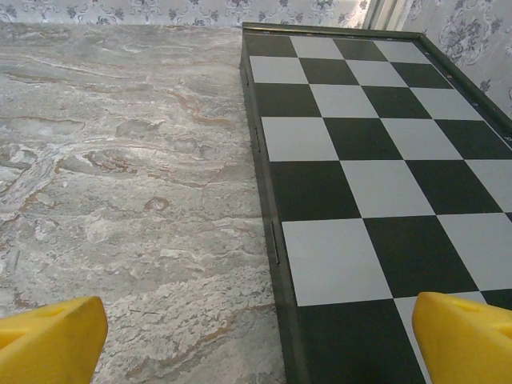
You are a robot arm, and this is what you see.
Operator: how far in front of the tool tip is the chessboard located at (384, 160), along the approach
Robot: 10.1cm
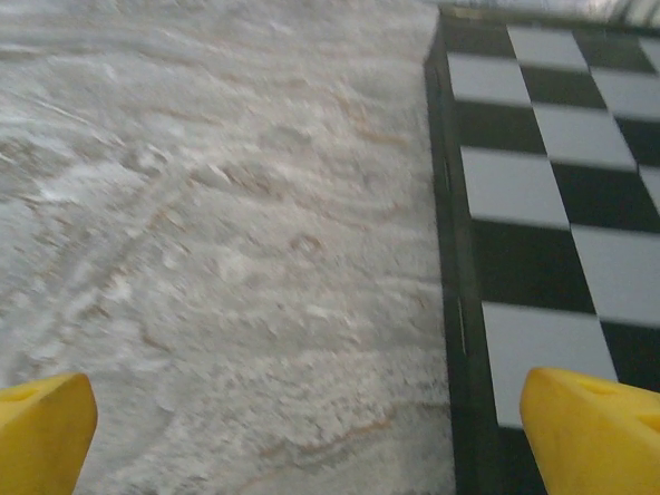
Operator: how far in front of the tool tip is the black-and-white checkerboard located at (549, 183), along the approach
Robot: 10.8cm
